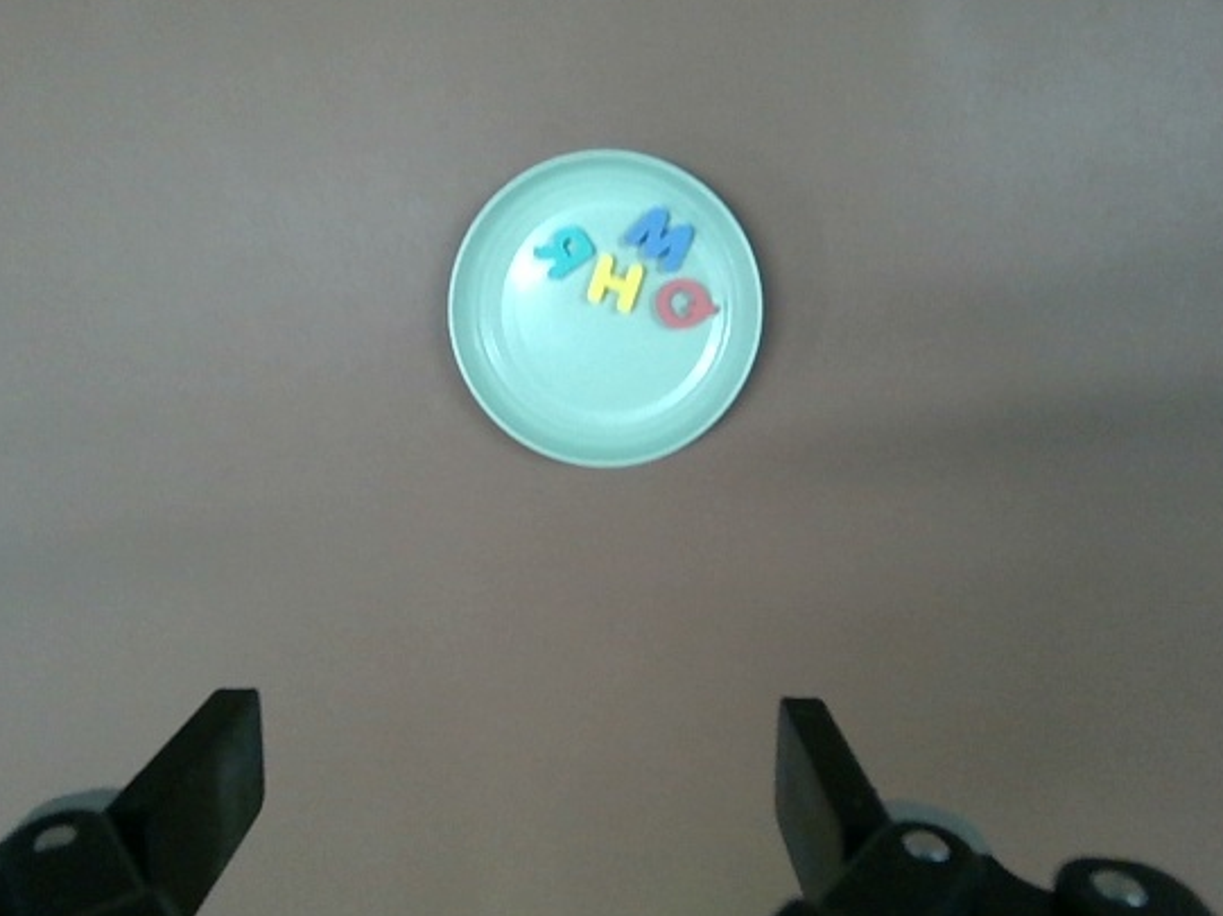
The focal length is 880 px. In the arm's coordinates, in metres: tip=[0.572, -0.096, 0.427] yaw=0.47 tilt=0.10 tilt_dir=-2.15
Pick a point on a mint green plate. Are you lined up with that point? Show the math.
Mint green plate: pixel (606, 383)
Going straight down, the gripper lands at: (618, 414)
Gap right in the image: about -0.007 m
Gap up in the image: about 0.021 m
Image right, in the arm's axes = (cos(yaw), sin(yaw)) = (cos(0.47), sin(0.47)) = (0.892, 0.453)
Image up, in the arm's axes = (-sin(yaw), cos(yaw)) = (-0.453, 0.892)
Move = gap right * image right + gap up * image up = -0.007 * (0.892, 0.453) + 0.021 * (-0.453, 0.892) = (-0.016, 0.016) m
Target = tip + move = (0.572, -0.096) + (-0.016, 0.016) = (0.556, -0.080) m
Length of the move = sqrt((-0.016)^2 + 0.016^2) = 0.023 m
Lined up (within 0.02 m)? 0.023 >= 0.02, so no
